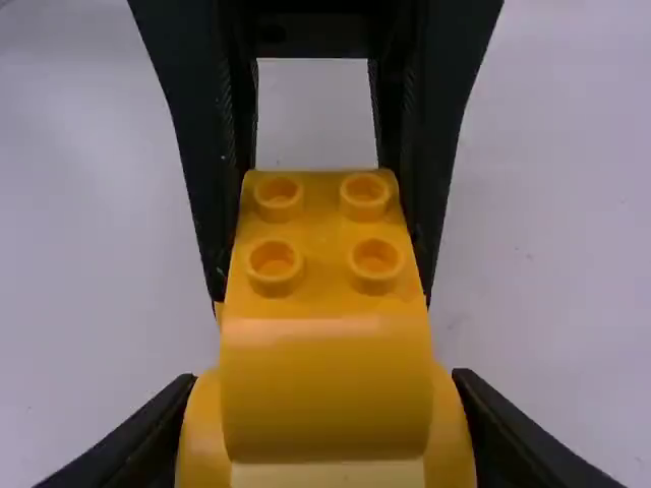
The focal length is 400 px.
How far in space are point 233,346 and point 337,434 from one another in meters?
0.02

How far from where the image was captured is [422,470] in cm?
6.7

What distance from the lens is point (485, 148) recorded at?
188mm

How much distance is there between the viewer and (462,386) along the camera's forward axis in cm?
8.1

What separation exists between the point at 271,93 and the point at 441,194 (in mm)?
172

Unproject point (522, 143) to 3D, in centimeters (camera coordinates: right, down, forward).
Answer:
(9.4, -5.0, 19.0)

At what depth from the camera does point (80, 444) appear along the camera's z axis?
0.340ft

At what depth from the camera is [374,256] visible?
0.250 feet

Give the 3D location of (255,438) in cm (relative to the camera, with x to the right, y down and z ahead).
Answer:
(-1.1, 3.0, 6.3)

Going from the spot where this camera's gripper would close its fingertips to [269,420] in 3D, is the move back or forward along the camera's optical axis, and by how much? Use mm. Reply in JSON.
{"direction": "back", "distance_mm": 32}

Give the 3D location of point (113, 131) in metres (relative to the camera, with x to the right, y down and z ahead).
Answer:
(-0.108, -0.059, 0.199)

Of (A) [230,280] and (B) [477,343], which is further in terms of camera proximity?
(B) [477,343]

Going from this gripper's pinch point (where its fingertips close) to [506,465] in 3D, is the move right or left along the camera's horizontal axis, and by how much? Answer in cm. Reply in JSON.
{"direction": "right", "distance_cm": 2.4}

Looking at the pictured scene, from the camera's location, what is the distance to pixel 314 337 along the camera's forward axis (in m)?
0.07

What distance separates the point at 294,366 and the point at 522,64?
25.9 cm

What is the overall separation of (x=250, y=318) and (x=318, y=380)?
1.5 centimetres

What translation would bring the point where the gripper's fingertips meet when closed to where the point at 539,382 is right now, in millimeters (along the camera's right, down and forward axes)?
(61, 4, 19)

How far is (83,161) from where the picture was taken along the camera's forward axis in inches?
7.23

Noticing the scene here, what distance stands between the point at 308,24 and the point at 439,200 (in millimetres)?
64

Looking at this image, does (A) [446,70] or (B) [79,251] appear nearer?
(A) [446,70]

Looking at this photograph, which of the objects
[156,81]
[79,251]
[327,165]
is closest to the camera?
[79,251]

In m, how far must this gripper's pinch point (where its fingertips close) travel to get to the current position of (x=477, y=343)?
0.05

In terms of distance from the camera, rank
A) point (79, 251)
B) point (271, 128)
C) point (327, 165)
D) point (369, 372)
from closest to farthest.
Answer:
point (369, 372) < point (79, 251) < point (327, 165) < point (271, 128)

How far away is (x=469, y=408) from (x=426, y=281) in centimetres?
2.7

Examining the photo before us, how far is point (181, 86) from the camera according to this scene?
0.07 metres

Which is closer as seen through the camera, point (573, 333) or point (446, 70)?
point (446, 70)

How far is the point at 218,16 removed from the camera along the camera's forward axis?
67mm
